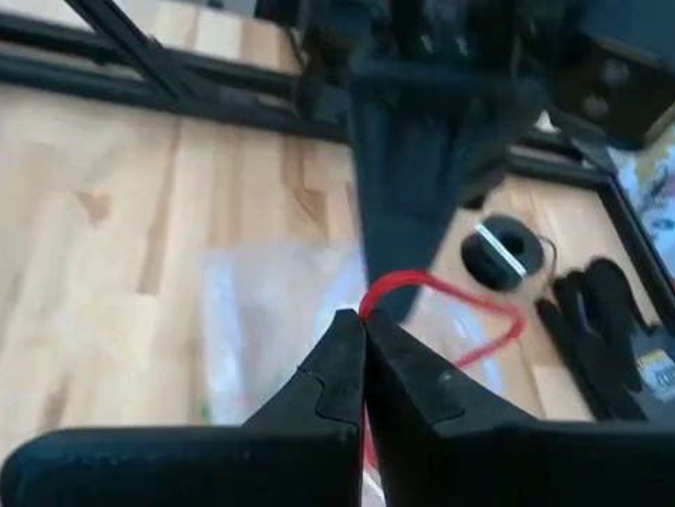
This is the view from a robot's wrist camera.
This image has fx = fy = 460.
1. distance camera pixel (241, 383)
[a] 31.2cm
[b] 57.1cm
[a]
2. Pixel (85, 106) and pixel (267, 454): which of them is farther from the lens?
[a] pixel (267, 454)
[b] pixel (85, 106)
[b]
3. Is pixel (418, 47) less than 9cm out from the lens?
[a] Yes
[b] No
[b]
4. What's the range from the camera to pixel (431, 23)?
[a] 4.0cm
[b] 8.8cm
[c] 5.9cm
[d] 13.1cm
[d]
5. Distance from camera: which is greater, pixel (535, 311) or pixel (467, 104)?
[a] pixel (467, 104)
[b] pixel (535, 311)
[b]
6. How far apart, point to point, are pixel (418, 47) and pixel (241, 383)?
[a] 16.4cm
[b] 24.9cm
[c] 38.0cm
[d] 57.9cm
[b]
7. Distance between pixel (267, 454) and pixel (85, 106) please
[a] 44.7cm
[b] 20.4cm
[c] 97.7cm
[a]
